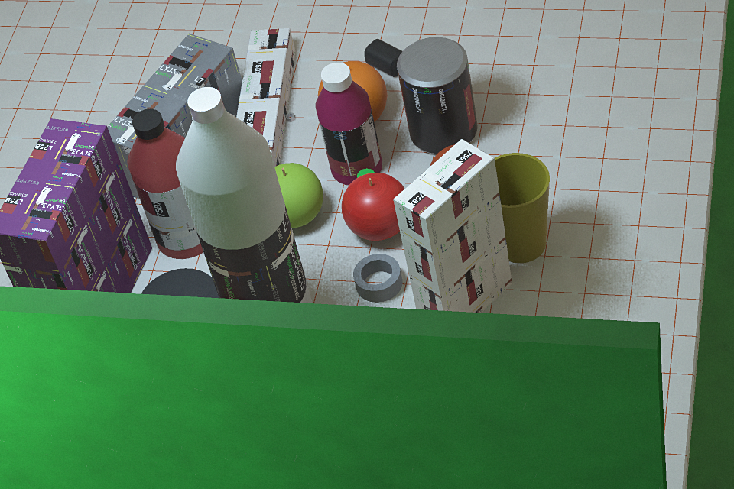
How long would a straight line from the point at [290, 381] to the bottle at [346, 124] be?
(A) 143 centimeters
(B) 283 centimeters
(C) 72 centimeters
(D) 37 centimeters
(C) 72 centimeters
What distance is there between the box at [267, 85] and the point at [151, 354]?
(A) 86 centimeters
(B) 127 centimeters
(C) 189 centimeters
(D) 280 centimeters
(A) 86 centimeters
From this vantage point, how far off is the point at [151, 354]?
(A) 117 centimeters
(B) 13 centimeters
(C) 56 centimeters
(D) 27 centimeters
(A) 117 centimeters
Are the camera and the point at [290, 381] separated by more than 50 centimeters?
(A) No
(B) Yes
(B) Yes
How much distance separates the camera from the point at [287, 286]?
(A) 478 centimeters
(B) 175 centimeters
(C) 289 centimeters
(B) 175 centimeters
